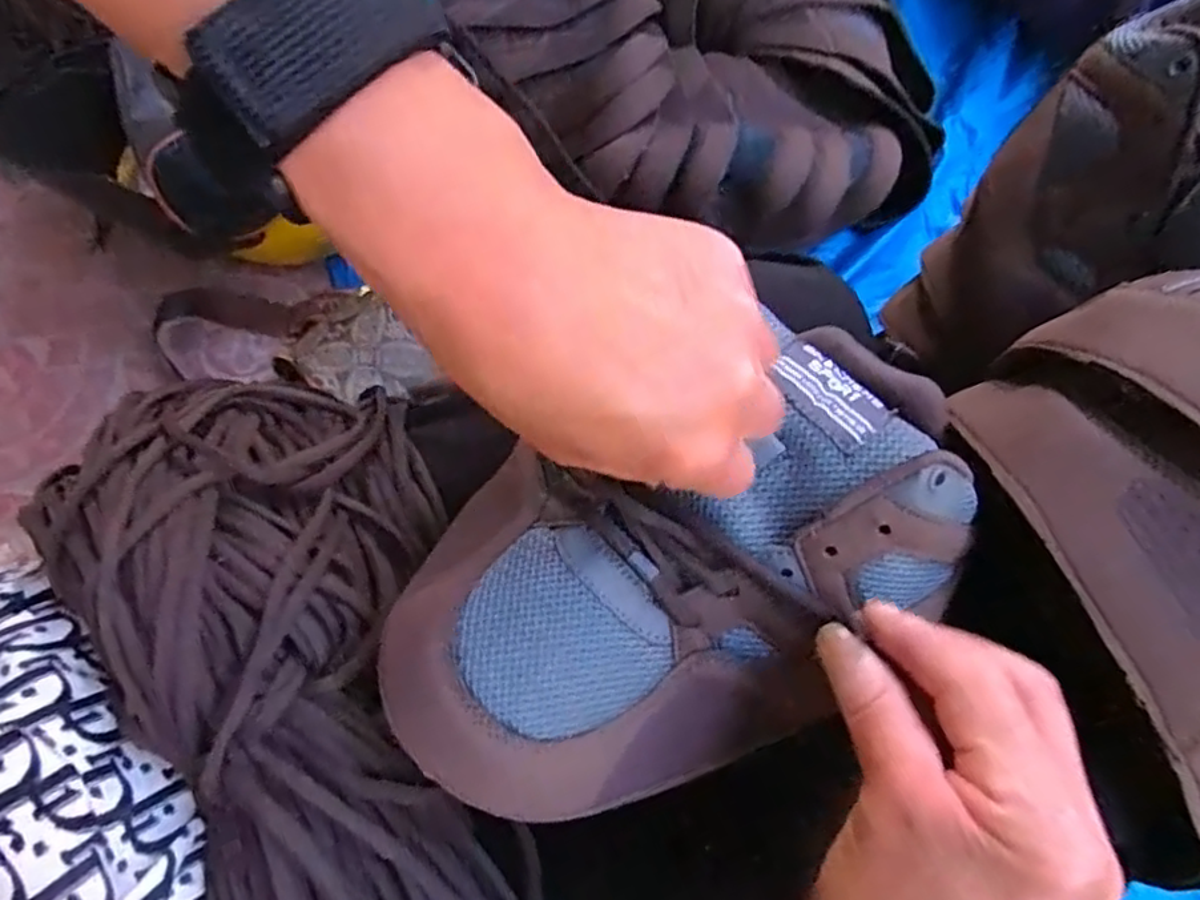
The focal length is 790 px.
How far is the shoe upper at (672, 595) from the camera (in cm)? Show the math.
Edge pixels: (404, 748), (955, 454)
Real size ≈ 20.5 cm
Size in the image = √((955 - 404)² + (748 - 454)²) = 625 px
Depth = focal length × real size / size in the image = 790 × 20.5 / 625 = 25.9 cm
